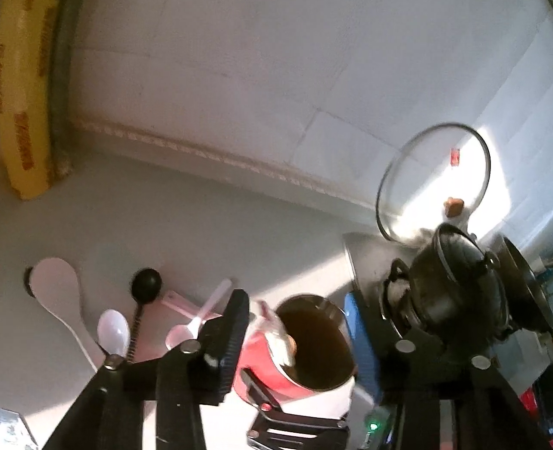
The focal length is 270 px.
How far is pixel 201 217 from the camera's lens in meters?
0.40

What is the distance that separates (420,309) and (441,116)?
0.34 metres

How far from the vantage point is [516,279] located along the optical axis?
42.3 cm

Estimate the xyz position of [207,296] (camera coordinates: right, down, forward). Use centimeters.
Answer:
(-8.9, 9.0, 32.3)

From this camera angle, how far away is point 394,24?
0.27 m

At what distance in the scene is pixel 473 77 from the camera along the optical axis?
1.019ft

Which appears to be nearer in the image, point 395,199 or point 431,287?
point 431,287

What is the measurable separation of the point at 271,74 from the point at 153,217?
10.51 inches

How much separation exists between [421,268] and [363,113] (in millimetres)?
261

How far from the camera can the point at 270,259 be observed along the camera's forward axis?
406mm

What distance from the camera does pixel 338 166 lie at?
0.47m

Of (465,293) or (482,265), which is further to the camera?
(482,265)

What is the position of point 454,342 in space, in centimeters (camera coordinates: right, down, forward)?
(25.1, 16.9, 29.0)

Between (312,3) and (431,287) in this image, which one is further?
(431,287)

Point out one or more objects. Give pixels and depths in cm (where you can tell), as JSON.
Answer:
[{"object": "gas stove", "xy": [365, 260], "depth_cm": 49.2}, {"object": "cup", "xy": [260, 371]}, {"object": "yellow box", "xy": [25, 73]}, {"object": "black pot", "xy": [451, 278], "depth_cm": 29.3}, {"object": "glass lid", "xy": [433, 178]}, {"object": "pink spoon", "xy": [192, 326]}]

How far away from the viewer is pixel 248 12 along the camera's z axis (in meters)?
0.26

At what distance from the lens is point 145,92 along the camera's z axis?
333mm

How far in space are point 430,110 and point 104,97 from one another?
54.4 centimetres
